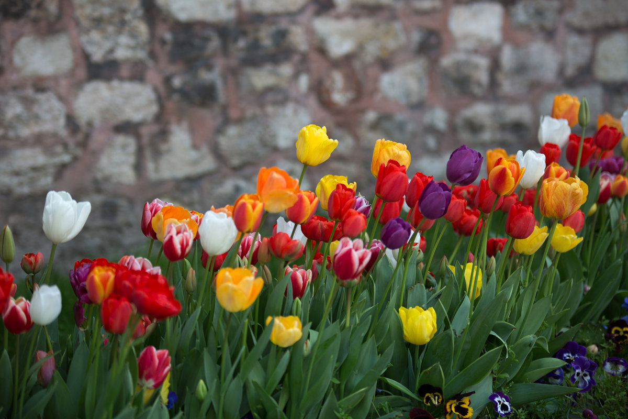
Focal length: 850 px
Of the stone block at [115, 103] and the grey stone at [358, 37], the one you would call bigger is the grey stone.
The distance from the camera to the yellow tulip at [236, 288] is 1.1 m.
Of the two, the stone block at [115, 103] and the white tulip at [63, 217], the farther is the stone block.
